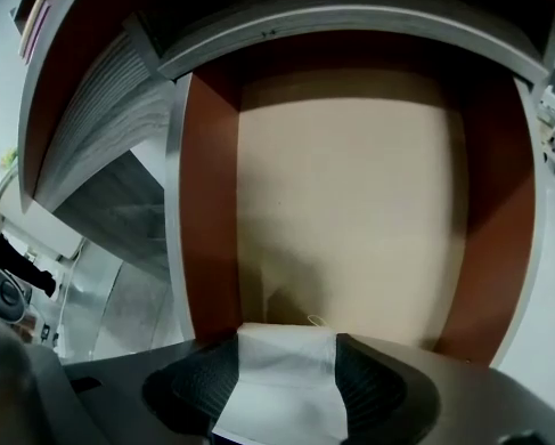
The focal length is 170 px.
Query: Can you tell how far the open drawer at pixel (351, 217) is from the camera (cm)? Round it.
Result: 10
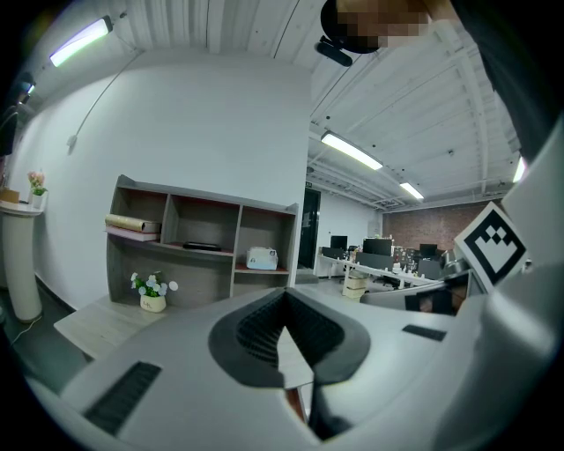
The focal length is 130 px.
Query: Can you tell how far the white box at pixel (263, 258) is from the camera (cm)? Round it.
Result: 57
